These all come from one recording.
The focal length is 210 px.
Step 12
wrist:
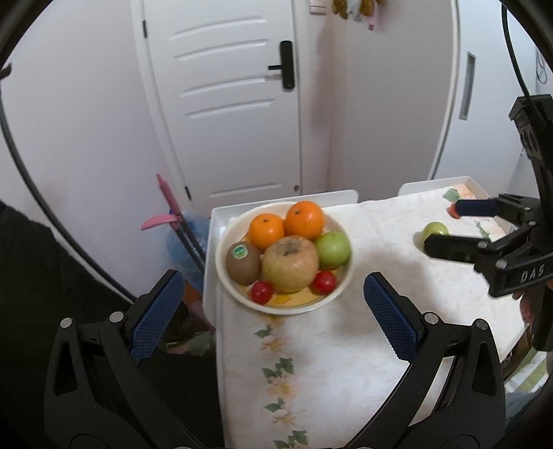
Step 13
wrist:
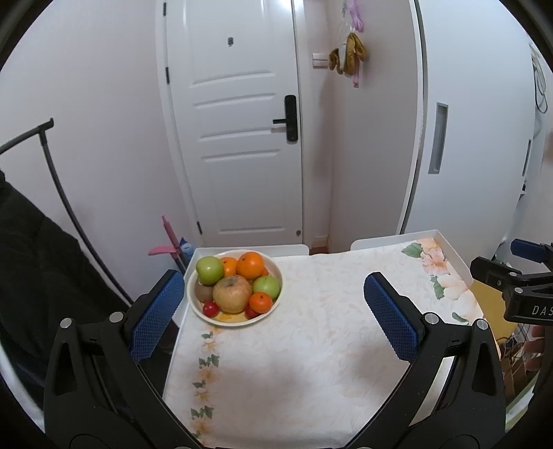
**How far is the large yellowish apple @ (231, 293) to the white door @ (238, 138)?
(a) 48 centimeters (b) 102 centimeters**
b

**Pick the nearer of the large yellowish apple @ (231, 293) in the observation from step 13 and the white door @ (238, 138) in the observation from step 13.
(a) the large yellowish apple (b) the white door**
a

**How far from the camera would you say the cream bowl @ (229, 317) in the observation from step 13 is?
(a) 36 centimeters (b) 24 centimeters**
a

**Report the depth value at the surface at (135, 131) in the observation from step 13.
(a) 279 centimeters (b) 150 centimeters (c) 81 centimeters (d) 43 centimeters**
c

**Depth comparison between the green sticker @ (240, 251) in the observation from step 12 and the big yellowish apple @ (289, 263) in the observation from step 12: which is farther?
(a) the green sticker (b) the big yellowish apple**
a

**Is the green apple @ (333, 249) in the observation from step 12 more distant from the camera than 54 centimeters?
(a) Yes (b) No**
b

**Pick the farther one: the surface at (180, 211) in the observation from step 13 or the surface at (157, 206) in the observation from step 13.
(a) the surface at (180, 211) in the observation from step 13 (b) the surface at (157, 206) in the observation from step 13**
a

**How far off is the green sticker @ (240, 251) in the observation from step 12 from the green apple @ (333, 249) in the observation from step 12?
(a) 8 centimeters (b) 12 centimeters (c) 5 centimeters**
b

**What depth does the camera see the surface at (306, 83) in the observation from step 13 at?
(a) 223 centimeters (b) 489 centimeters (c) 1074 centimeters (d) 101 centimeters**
d

